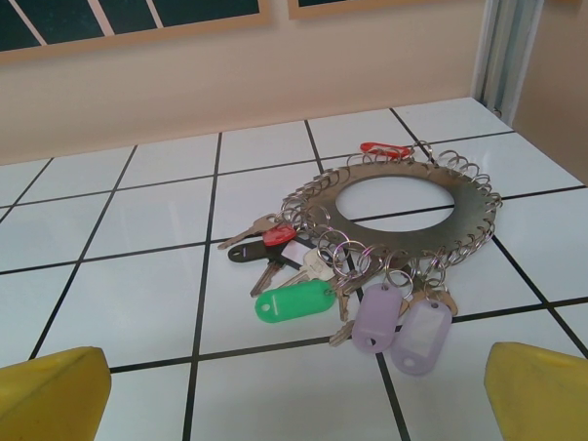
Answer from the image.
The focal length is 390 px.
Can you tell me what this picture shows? A large metal ring holding many small split rings, keys and coloured tags lies on a white tiled surface, with two yellow gripper fingers at the bottom corners.
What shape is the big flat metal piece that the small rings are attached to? It is a round ring with an open centre.
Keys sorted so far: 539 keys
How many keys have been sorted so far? So far, 539 keys have been sorted.
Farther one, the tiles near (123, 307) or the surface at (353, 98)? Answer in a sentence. Of the pair the tiles near (123, 307) and the surface at (353, 98), the one farther out is the surface at (353, 98).
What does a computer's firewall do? It monitors network traffic and blocks connections that aren't allowed.
